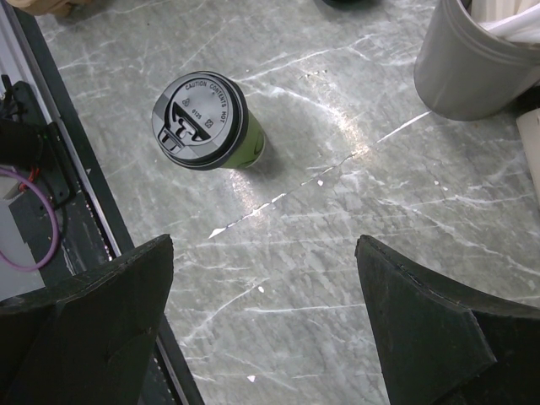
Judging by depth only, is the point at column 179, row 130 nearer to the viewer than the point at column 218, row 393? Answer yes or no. Yes
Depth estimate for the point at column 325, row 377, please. About 14.6 in
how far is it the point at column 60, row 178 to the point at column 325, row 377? About 17.3 in
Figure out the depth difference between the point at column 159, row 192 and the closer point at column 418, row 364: About 13.8 in
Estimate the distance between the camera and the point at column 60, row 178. About 18.4 in
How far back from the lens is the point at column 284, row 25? About 15.6 in
